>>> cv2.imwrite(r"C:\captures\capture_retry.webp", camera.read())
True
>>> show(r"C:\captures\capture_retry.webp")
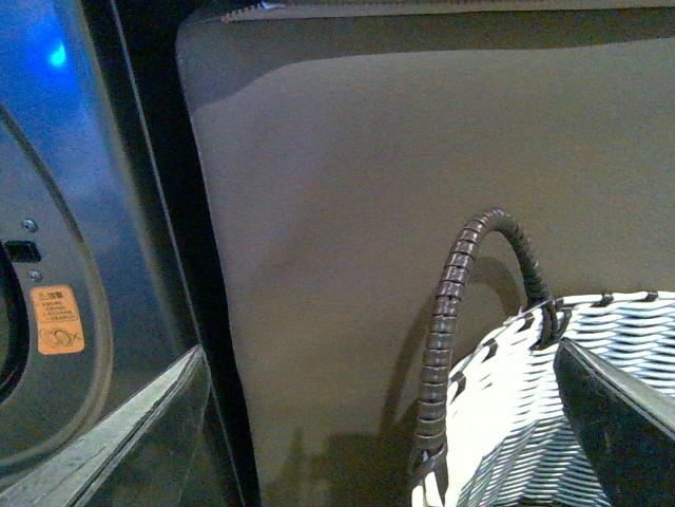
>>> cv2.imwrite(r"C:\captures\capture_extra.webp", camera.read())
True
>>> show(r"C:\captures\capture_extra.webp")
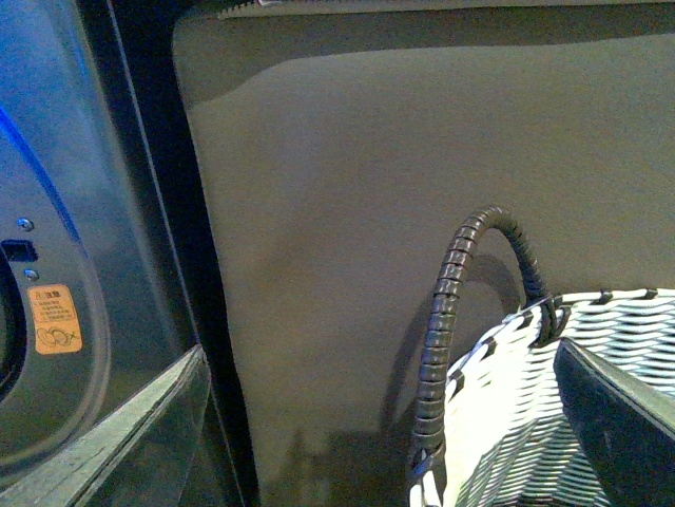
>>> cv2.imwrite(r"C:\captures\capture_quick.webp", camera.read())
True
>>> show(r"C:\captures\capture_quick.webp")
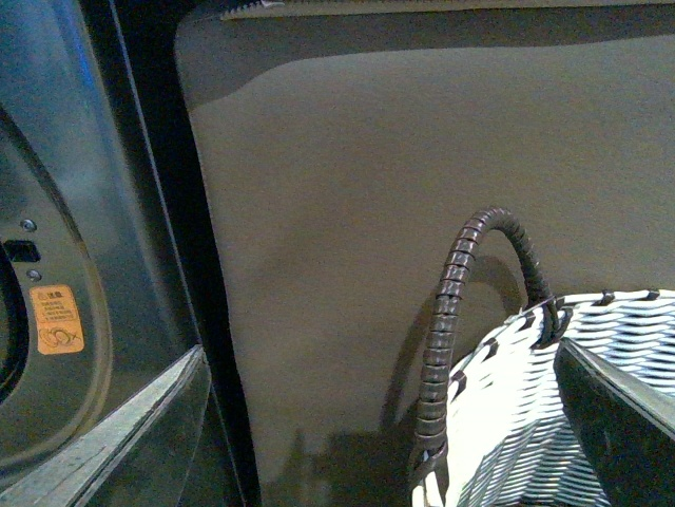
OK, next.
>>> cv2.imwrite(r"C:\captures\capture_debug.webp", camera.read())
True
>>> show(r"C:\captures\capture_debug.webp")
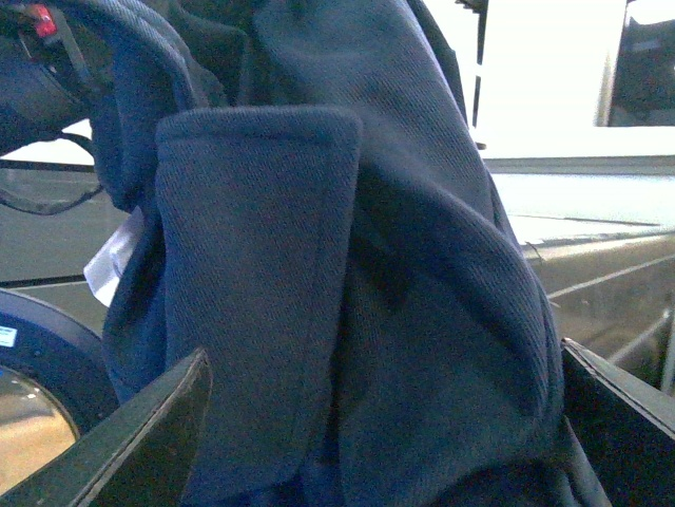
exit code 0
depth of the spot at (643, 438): 72mm.
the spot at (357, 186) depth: 111mm.
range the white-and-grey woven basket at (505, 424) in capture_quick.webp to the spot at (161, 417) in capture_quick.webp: 275mm.
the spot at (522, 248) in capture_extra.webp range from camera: 230mm.
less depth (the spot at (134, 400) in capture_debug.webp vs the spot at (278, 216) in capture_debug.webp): The spot at (134, 400) in capture_debug.webp.
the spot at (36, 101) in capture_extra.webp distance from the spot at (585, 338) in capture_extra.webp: 361mm.
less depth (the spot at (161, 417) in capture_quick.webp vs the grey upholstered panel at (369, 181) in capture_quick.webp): The spot at (161, 417) in capture_quick.webp.
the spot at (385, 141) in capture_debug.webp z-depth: 108mm.
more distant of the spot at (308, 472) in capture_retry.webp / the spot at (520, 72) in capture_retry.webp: The spot at (308, 472) in capture_retry.webp.
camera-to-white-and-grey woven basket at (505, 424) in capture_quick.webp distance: 294mm.
